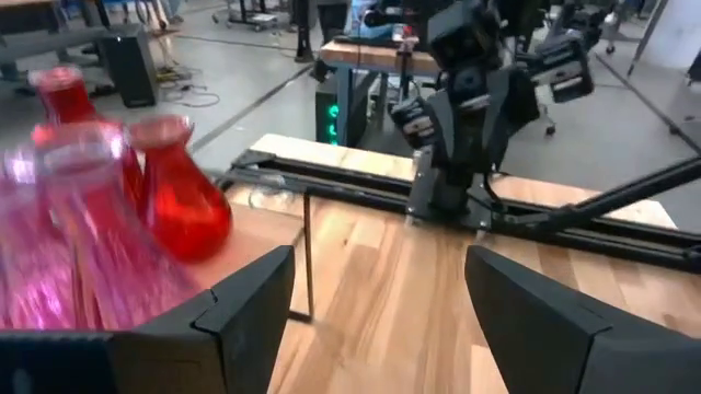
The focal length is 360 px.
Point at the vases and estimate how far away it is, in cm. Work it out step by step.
Pixel: (181, 197)
Opposite edges: (144, 119), (209, 258)
Size in the image = sqrt((209 - 144)^2 + (258 - 119)^2) = 153 px
Physical size ≈ 10.7 cm
Distance from the camera = focal length * physical size / size in the image = 360 * 10.7 / 153 = 25.2 cm
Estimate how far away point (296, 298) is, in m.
0.430
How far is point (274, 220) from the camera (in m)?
0.318
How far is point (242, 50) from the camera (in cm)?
431.0
